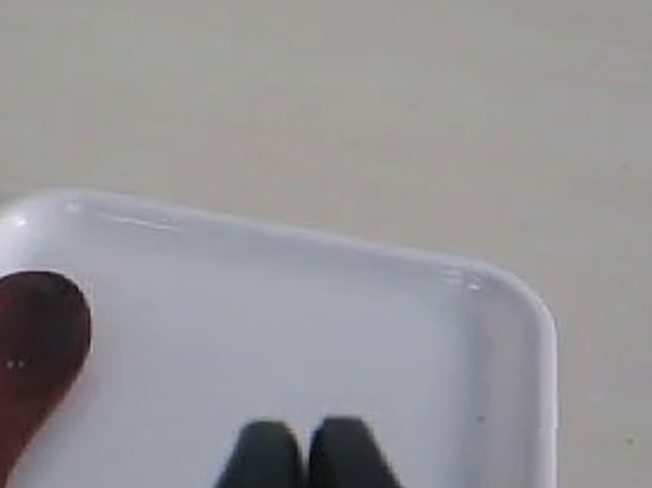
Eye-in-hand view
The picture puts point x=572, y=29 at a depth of 57.4cm.
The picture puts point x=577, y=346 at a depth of 39.7cm.
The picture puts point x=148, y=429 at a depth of 35.2cm.
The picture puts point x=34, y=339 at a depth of 36.0cm.
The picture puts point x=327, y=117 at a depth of 49.5cm.
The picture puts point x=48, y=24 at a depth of 53.5cm.
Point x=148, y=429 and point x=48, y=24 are 25.2cm apart.
